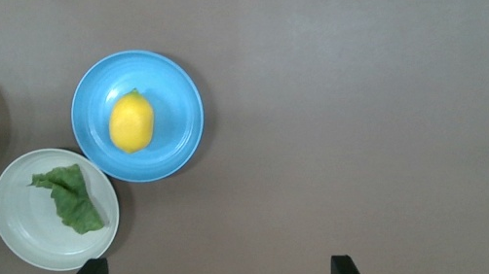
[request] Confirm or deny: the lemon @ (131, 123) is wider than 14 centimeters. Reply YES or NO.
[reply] NO
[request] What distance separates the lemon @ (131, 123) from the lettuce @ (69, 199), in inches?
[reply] About 7 inches
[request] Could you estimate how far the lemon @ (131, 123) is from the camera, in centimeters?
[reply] About 52 centimeters
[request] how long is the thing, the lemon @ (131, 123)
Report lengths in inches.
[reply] About 3 inches
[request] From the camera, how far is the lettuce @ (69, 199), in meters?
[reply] About 0.58 meters
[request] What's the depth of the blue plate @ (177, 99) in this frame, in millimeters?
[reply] About 572 millimeters
